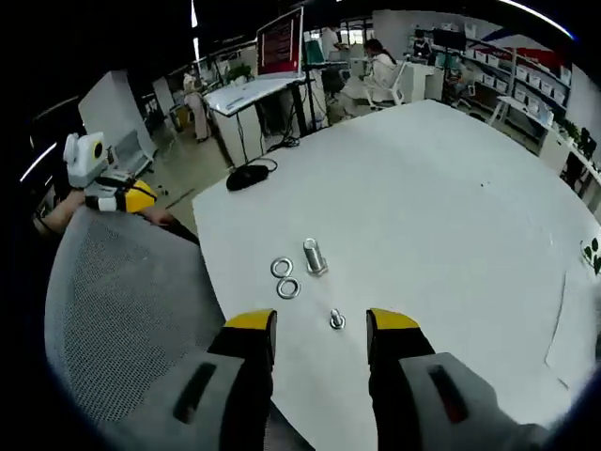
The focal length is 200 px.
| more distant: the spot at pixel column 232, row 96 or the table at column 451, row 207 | the spot at pixel column 232, row 96 |
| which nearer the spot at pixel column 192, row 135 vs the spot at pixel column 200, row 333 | the spot at pixel column 200, row 333 |
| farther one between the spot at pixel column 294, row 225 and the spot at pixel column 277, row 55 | the spot at pixel column 277, row 55 |
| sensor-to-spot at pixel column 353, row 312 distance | 0.248 m |
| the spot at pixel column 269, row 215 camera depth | 0.391 m |
